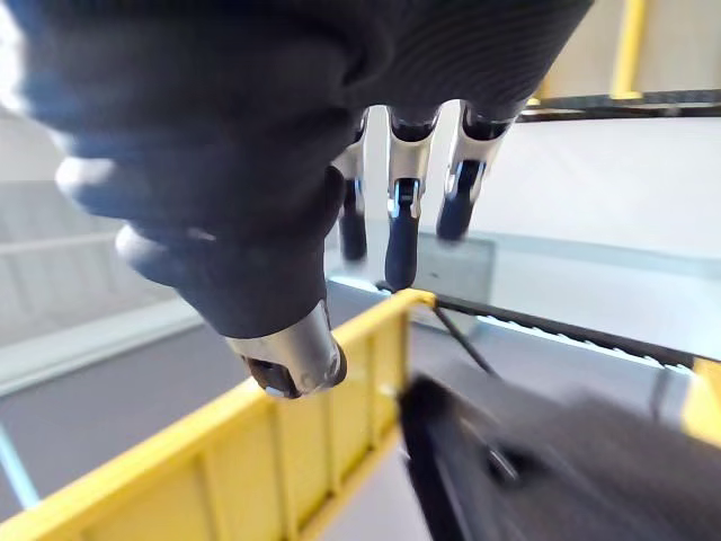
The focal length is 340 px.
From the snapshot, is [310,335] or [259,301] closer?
[259,301]

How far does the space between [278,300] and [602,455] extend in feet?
0.241

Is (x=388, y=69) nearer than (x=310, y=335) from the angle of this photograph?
Yes

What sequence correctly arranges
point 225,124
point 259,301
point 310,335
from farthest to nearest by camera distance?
point 310,335, point 259,301, point 225,124

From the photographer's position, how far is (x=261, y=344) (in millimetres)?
85

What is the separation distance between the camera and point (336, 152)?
6.7 cm

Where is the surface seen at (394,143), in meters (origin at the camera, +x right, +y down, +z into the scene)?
(0.019, -0.063, 0.155)

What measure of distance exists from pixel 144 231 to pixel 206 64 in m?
0.029

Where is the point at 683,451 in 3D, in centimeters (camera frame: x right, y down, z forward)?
(6.2, 3.2, 6.3)

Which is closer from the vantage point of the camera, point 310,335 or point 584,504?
point 584,504

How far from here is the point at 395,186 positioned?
17.2cm

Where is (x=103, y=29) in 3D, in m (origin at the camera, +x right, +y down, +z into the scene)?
(-0.030, -0.031, 0.041)

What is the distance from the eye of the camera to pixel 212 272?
0.063 metres

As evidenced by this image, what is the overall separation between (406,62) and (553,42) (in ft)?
0.110

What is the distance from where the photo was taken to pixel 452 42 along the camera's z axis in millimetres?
64

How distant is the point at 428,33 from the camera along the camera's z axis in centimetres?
6.1

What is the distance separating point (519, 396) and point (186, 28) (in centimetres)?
9.0

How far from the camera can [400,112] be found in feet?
0.328

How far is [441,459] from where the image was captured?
84mm

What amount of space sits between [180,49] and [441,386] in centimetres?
7.4

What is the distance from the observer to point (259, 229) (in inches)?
2.43

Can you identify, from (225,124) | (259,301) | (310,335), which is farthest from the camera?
(310,335)

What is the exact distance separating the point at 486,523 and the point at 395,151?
14.3cm
